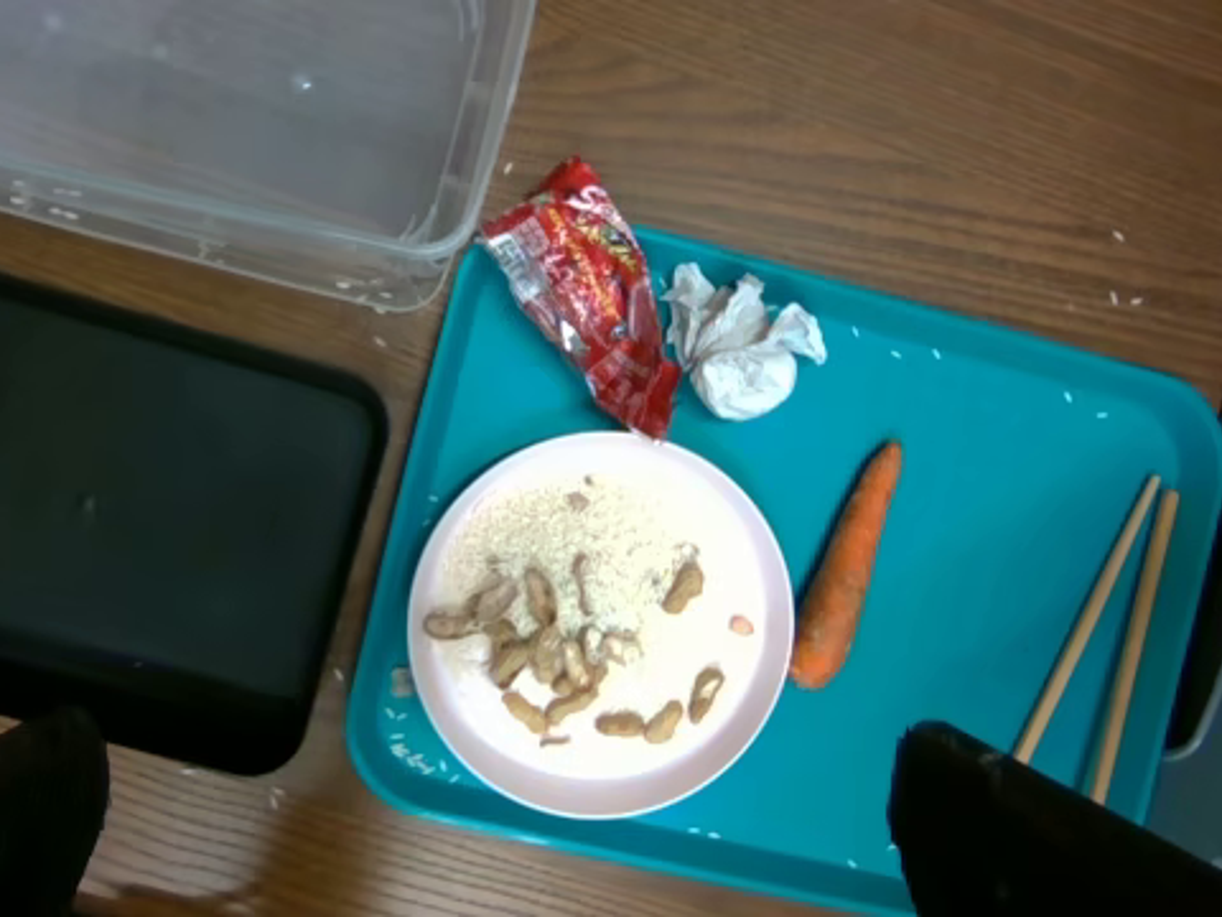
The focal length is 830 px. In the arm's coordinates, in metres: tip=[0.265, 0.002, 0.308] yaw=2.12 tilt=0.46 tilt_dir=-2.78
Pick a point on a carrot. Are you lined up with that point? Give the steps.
Carrot: at (831, 615)
Where the gripper would land: (438, 531)
Gap right in the picture: about 0.189 m
Gap up in the picture: about -0.038 m
Picture right, in the arm's axes = (cos(yaw), sin(yaw)) = (cos(2.12), sin(2.12)) = (-0.522, 0.853)
Picture up, in the arm's axes = (-sin(yaw), cos(yaw)) = (-0.853, -0.522)
Move = gap right * picture right + gap up * picture up = 0.189 * (-0.522, 0.853) + (-0.038) * (-0.853, -0.522) = (-0.066, 0.181) m
Target = tip + move = (0.265, 0.002) + (-0.066, 0.181) = (0.199, 0.183) m
Distance to move = sqrt((-0.066)^2 + 0.181^2) = 0.193 m
Lined up (within 0.02 m)? 0.193 >= 0.02, so no
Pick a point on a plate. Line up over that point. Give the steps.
Plate: at (502, 755)
Where the gripper would land: (438, 531)
Gap right in the picture: about 0.032 m
Gap up in the picture: about -0.110 m
Picture right, in the arm's axes = (cos(yaw), sin(yaw)) = (cos(2.12), sin(2.12)) = (-0.522, 0.853)
Picture up, in the arm's axes = (-sin(yaw), cos(yaw)) = (-0.853, -0.522)
Move = gap right * picture right + gap up * picture up = 0.032 * (-0.522, 0.853) + (-0.110) * (-0.853, -0.522) = (0.077, 0.085) m
Target = tip + move = (0.265, 0.002) + (0.077, 0.085) = (0.342, 0.087) m
Distance to move = sqrt(0.077^2 + 0.085^2) = 0.115 m
Lined up already (within 0.02 m)? 0.115 >= 0.02, so no
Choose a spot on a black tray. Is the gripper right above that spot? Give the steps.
Black tray: at (44, 475)
Where the gripper would land: (438, 531)
Gap right in the picture: about -0.189 m
Gap up in the picture: about 0.024 m
Picture right, in the arm's axes = (cos(yaw), sin(yaw)) = (cos(2.12), sin(2.12)) = (-0.522, 0.853)
Picture up, in the arm's axes = (-sin(yaw), cos(yaw)) = (-0.853, -0.522)
Move = gap right * picture right + gap up * picture up = -0.189 * (-0.522, 0.853) + 0.024 * (-0.853, -0.522) = (0.078, -0.174) m
Target = tip + move = (0.265, 0.002) + (0.078, -0.174) = (0.343, -0.172) m
Distance to move = sqrt(0.078^2 + (-0.174)^2) = 0.191 m
Lined up (within 0.02 m)? 0.191 >= 0.02, so no
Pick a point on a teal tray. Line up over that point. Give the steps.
Teal tray: at (1034, 424)
Where the gripper would land: (438, 531)
Gap right in the picture: about 0.311 m
Gap up in the picture: about 0.057 m
Picture right, in the arm's axes = (cos(yaw), sin(yaw)) = (cos(2.12), sin(2.12)) = (-0.522, 0.853)
Picture up, in the arm's axes = (-sin(yaw), cos(yaw)) = (-0.853, -0.522)
Move = gap right * picture right + gap up * picture up = 0.311 * (-0.522, 0.853) + 0.057 * (-0.853, -0.522) = (-0.211, 0.236) m
Target = tip + move = (0.265, 0.002) + (-0.211, 0.236) = (0.054, 0.238) m
Distance to move = sqrt((-0.211)^2 + 0.236^2) = 0.317 m
Lined up already (within 0.02 m)? 0.317 >= 0.02, so no
